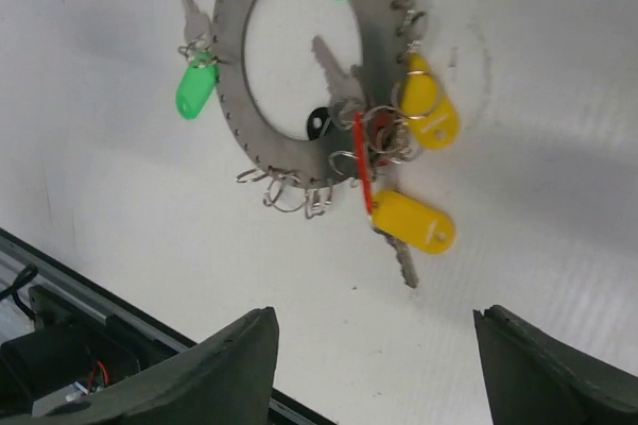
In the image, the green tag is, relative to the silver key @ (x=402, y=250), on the left.
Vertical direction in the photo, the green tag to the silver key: down.
